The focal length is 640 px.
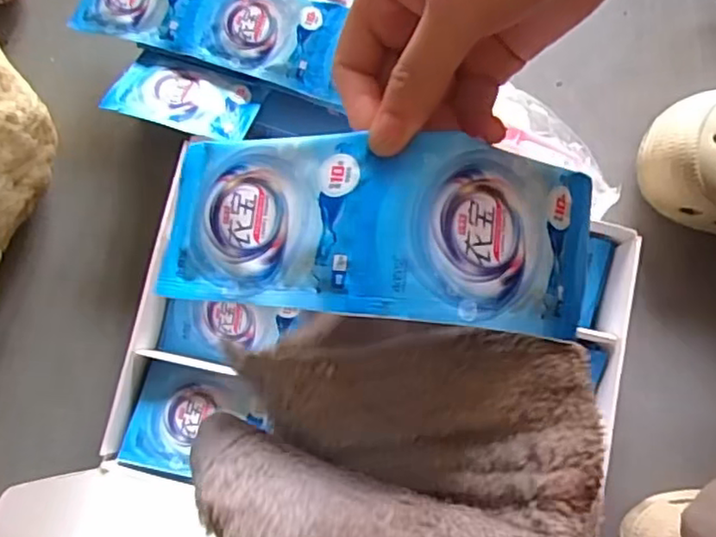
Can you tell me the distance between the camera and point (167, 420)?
385 millimetres

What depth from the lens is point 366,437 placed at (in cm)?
24.6

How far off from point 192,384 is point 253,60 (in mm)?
215

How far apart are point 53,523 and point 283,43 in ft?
1.04

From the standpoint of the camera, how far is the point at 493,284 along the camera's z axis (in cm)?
21.9

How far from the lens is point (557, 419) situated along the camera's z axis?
0.778 ft

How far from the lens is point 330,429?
246 millimetres

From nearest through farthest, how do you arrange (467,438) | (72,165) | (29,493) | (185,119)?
(467,438) < (29,493) < (185,119) < (72,165)

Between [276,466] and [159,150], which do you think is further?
[159,150]

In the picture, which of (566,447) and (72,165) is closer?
(566,447)

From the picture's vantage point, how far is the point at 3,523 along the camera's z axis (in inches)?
12.56

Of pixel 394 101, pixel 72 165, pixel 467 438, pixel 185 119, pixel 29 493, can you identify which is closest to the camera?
pixel 394 101

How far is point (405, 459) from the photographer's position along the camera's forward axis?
246 millimetres

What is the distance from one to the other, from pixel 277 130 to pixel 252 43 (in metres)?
0.06

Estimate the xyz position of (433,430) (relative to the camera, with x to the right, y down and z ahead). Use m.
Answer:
(0.029, 0.062, 0.244)

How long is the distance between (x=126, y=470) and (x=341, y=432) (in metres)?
0.19

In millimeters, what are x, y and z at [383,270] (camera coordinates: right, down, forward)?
(9, 1, 216)

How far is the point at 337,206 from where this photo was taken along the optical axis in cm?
22.5

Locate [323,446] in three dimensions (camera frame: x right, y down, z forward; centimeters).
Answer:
(-1.4, 6.9, 24.9)

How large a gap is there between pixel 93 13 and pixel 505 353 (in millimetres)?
376

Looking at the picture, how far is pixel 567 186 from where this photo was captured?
24.0cm

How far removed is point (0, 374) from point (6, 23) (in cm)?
26.2
